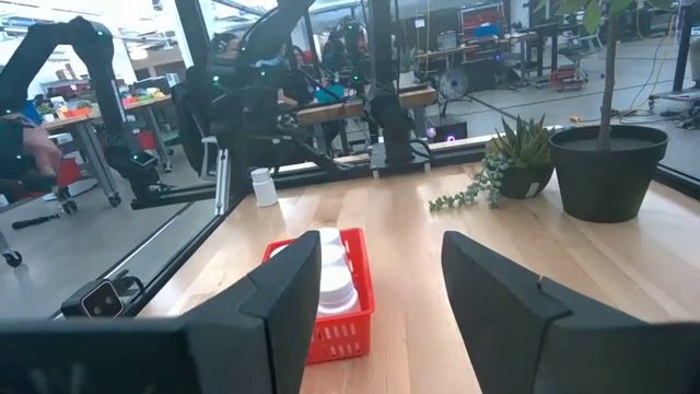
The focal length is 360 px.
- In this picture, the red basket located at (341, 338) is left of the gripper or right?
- Left.
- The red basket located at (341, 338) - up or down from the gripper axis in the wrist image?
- Down.
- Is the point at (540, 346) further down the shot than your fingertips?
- Yes.
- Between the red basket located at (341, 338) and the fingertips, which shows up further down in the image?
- The red basket located at (341, 338).
